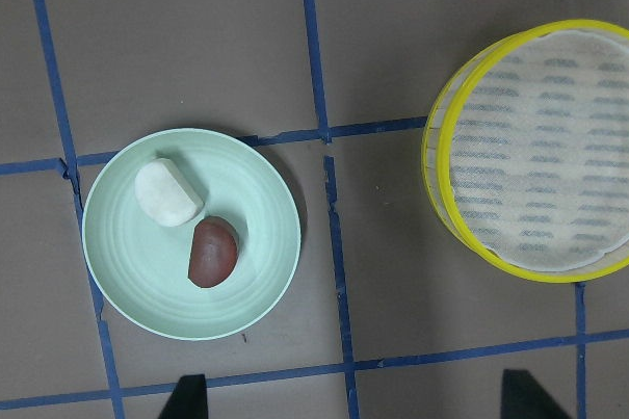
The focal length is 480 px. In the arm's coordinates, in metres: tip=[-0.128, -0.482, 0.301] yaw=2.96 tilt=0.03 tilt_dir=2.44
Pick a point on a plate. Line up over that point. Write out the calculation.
Plate: at (136, 257)
Going straight down, the gripper lands at: (319, 229)
Gap right in the picture ~ -0.177 m
Gap up in the picture ~ -0.020 m
Picture right, in the arm's axes = (cos(yaw), sin(yaw)) = (cos(2.96), sin(2.96)) = (-0.984, 0.181)
Picture up, in the arm's axes = (-sin(yaw), cos(yaw)) = (-0.181, -0.984)
Move = gap right * picture right + gap up * picture up = -0.177 * (-0.984, 0.181) + (-0.020) * (-0.181, -0.984) = (0.178, -0.012) m
Target = tip + move = (-0.128, -0.482) + (0.178, -0.012) = (0.050, -0.494) m
Length of the move = sqrt(0.178**2 + (-0.012)**2) = 0.178 m
Already lined up (within 0.02 m)? 0.178 >= 0.02, so no
